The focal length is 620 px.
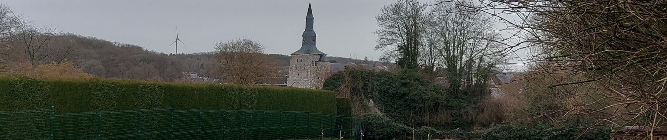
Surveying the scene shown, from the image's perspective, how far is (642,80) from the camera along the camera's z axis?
413cm

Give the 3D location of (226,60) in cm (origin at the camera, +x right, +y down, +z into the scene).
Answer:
(-768, -69, 4442)

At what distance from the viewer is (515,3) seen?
176 inches

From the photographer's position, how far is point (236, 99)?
67.4 ft

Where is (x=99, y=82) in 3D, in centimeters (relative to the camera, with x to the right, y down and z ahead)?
(-554, 30, 1457)

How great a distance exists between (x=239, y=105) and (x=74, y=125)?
795cm

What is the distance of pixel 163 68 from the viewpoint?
146ft

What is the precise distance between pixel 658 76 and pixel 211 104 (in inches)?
638

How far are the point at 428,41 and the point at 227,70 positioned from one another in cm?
1607

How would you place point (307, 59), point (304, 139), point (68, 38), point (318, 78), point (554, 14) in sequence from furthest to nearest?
1. point (307, 59)
2. point (318, 78)
3. point (68, 38)
4. point (304, 139)
5. point (554, 14)

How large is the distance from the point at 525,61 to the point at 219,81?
40.8m

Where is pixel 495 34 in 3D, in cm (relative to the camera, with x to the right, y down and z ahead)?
(143, -32, 552)

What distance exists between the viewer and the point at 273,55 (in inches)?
2573

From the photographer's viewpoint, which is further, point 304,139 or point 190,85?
point 304,139

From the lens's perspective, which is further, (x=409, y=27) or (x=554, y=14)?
(x=409, y=27)

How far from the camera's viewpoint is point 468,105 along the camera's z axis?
107 ft

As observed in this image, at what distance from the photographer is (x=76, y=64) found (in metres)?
36.3

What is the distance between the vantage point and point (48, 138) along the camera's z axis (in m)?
12.6

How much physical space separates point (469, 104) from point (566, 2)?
29.0 metres

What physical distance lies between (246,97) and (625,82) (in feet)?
57.6

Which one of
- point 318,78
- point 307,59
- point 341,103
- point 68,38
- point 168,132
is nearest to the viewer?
point 168,132

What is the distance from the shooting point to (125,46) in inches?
1766
